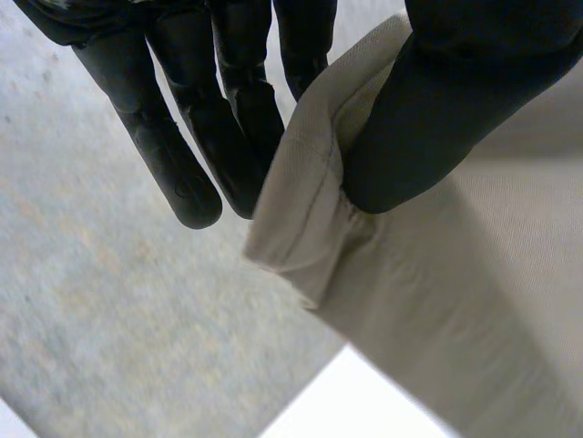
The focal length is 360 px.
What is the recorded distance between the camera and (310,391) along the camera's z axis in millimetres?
678

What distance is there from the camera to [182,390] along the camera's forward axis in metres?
0.657

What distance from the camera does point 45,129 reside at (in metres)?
0.652

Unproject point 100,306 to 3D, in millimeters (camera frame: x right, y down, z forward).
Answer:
(-346, 152, 641)

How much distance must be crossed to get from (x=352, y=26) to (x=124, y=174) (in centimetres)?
60.2

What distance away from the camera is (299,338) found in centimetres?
71.5

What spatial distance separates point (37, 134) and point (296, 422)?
69.6 cm

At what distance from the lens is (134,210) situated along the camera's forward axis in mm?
672

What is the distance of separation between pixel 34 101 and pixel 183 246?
0.381 m

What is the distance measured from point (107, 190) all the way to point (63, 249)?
131mm

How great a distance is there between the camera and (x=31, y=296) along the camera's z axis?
0.618m

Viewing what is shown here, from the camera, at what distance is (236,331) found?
0.689m

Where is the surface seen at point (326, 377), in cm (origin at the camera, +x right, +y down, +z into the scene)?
(6.5, 29.6, 67.9)

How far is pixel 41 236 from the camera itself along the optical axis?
63.1 cm
